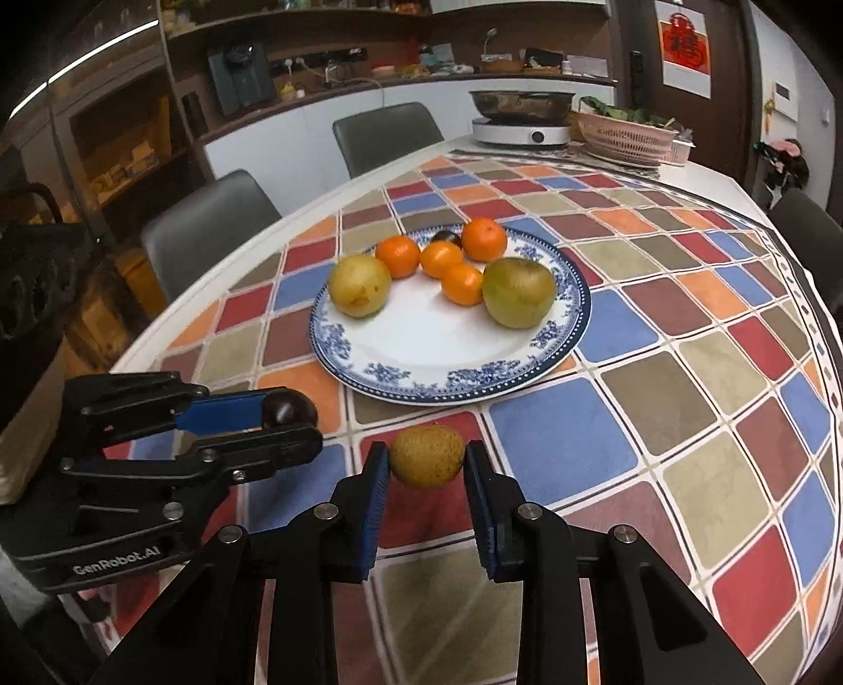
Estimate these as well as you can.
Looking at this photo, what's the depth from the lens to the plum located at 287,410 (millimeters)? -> 126 millimeters
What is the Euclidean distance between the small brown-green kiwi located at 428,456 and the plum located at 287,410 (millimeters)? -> 64 millimeters
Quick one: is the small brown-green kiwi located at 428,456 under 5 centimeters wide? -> yes
